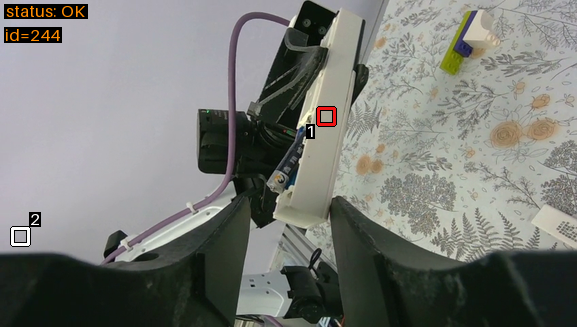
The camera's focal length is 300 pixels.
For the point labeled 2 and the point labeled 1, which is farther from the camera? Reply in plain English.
Between the point labeled 2 and the point labeled 1, the greater distance from the camera belongs to the point labeled 2.

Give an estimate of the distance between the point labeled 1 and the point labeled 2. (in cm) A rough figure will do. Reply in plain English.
distance from the point labeled 1 to the point labeled 2 is roughly 75 cm

